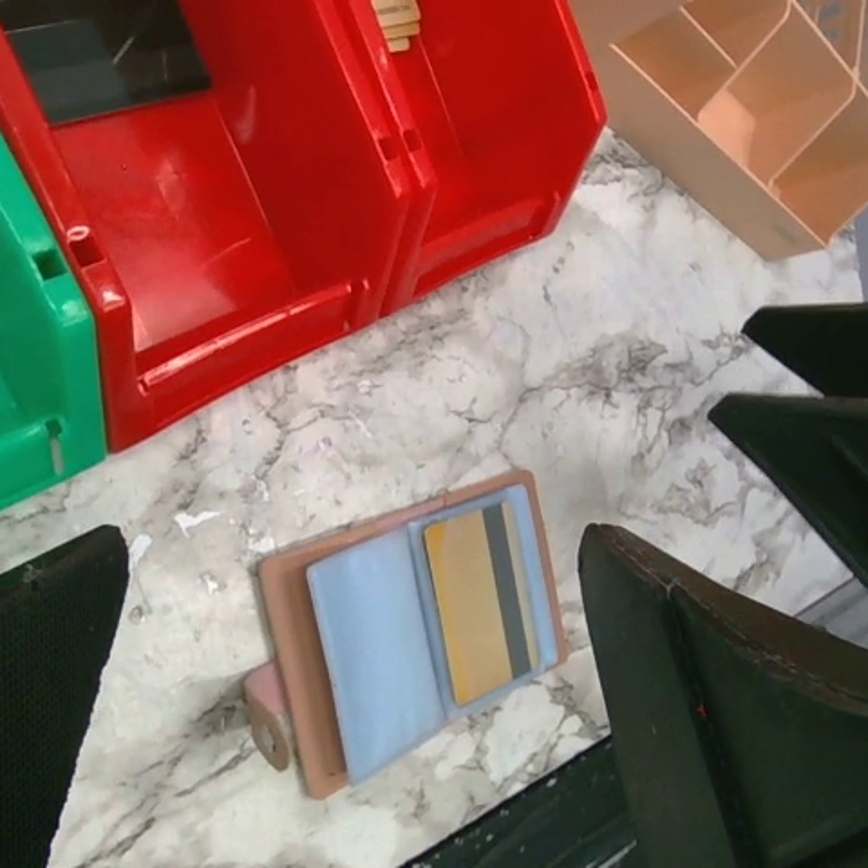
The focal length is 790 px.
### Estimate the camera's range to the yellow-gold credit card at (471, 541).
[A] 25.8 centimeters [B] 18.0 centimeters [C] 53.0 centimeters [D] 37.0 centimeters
D

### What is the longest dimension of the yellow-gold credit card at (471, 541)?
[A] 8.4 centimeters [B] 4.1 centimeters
A

